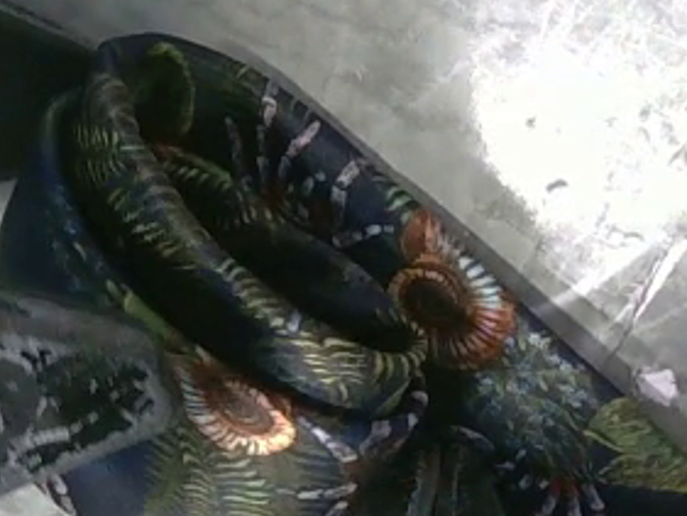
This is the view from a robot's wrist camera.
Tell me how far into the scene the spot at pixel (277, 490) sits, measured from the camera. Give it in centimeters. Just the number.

12.3

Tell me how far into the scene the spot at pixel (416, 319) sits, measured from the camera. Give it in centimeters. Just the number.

13.5

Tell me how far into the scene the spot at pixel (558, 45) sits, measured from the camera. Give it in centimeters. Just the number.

12.5

